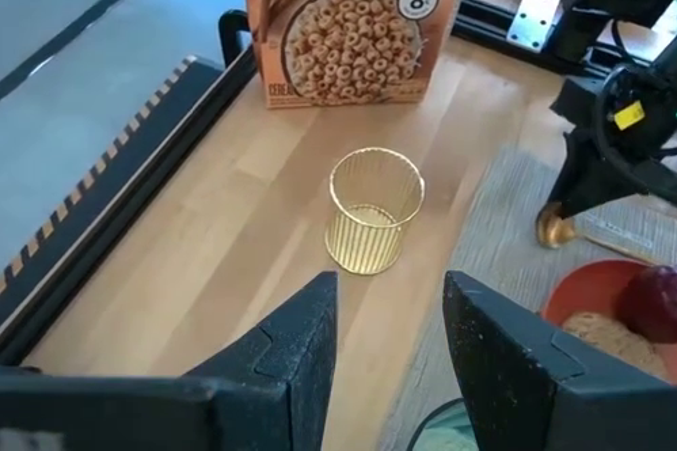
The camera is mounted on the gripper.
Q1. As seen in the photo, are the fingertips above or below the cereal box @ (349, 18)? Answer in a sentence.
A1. The fingertips appear below the cereal box @ (349, 18) in the photo.

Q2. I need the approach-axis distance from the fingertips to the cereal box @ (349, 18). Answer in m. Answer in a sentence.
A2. Moving straight along its axis, the tool tip reaches the level of the cereal box @ (349, 18) after 0.405 m.

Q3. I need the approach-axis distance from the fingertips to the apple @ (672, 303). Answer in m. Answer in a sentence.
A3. Moving straight along its axis, the tool tip reaches the level of the apple @ (672, 303) after 0.223 m.

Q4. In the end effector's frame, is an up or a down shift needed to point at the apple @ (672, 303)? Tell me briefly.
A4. The gripper should go down.

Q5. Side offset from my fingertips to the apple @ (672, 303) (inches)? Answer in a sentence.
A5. Measured left/right from the fingertips, the apple @ (672, 303) sits 10.3 in right.

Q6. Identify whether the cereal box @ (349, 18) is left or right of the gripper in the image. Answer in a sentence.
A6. Relative to the gripper, the cereal box @ (349, 18) is on the left.

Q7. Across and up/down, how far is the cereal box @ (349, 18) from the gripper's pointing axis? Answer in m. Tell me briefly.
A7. It's 0.011 m left and 0.089 m up.

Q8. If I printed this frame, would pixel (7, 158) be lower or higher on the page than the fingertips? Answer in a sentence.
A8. Pixel (7, 158) is higher in the frame.

